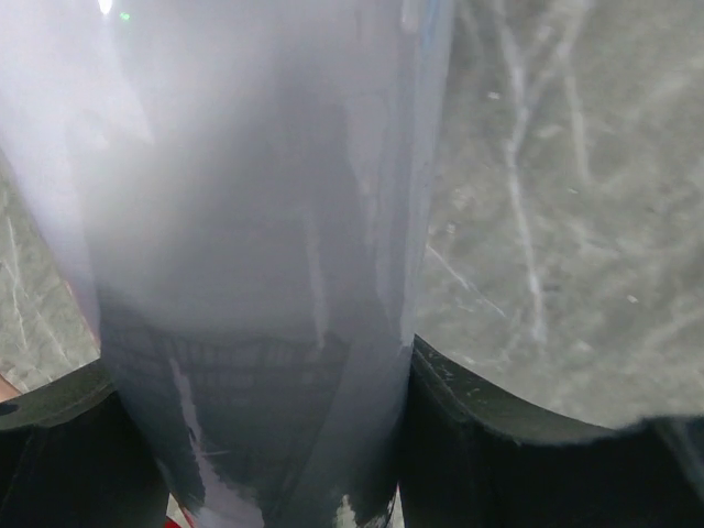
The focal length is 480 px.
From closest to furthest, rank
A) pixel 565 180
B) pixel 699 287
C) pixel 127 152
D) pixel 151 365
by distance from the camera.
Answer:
pixel 127 152
pixel 151 365
pixel 565 180
pixel 699 287

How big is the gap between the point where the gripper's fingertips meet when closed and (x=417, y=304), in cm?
12.4

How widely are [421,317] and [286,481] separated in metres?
0.182

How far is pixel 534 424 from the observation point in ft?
0.238

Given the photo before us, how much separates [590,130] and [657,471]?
0.205m

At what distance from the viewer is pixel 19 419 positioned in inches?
2.56

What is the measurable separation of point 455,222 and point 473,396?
15.9 cm

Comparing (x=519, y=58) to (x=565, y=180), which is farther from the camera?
(x=565, y=180)

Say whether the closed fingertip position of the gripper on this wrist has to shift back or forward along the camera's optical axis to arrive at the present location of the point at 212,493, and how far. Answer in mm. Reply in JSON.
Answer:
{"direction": "back", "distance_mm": 58}

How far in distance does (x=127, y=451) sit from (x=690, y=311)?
0.877 ft

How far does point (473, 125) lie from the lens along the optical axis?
0.216 m

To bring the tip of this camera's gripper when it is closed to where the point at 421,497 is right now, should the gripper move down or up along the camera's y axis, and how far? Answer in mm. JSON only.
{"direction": "down", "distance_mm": 31}

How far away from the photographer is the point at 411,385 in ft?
0.340

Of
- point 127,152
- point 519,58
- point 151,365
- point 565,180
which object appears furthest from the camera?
point 565,180

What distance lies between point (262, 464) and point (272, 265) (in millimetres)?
42

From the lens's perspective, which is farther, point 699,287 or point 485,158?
point 699,287

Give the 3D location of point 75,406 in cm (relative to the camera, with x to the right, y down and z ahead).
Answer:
(-4.6, 2.4, 7.4)

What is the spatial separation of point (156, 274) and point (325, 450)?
4.6 cm

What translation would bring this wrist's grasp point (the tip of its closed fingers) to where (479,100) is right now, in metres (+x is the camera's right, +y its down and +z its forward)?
(0.074, -0.089, 0.063)

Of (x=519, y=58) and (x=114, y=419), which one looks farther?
(x=519, y=58)

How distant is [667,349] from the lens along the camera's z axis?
262mm

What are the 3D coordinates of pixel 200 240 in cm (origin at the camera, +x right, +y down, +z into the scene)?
(-1.9, -0.3, 5.9)

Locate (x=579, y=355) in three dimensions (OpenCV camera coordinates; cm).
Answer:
(12.2, 5.0, 26.7)

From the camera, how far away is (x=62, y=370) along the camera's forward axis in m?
0.298

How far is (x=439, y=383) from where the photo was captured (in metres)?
0.094

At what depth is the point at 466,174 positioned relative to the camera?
226 mm

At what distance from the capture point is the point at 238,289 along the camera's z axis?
6.4 cm
